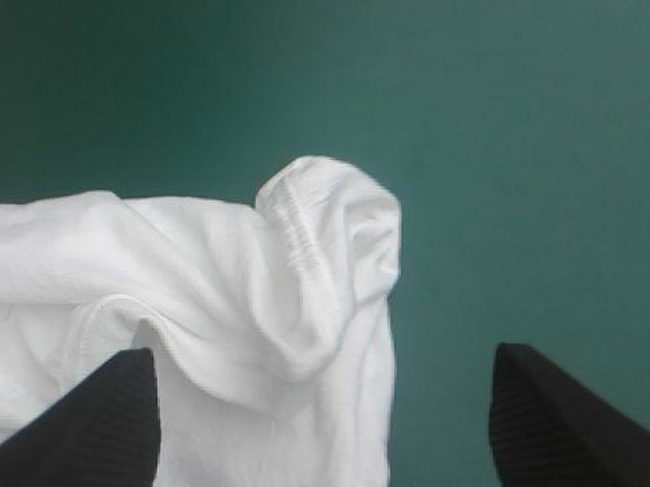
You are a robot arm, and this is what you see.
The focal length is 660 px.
Q: Which of the two, the spot at pixel (421, 433) or the spot at pixel (642, 62), is further from the camera? Tell me briefly.
A: The spot at pixel (642, 62), I'd say.
Q: How much distance separates the camera from the spot at pixel (528, 77)? Tell me briefly.
A: Roughly 38.2cm.
Q: Is it more than 50cm from the camera to the spot at pixel (510, 23)?
A: no
Q: Would you say the spot at pixel (569, 36) lies more than 90cm from where the camera is?
A: no
Q: How far back from the lens is the spot at pixel (137, 3)? Tell me briefly.
A: Close to 38.5cm.
Q: Work out how far the spot at pixel (505, 125) is from the camera's viewpoint. Answer in a sentence.
A: The camera is 37.4cm from the spot at pixel (505, 125).
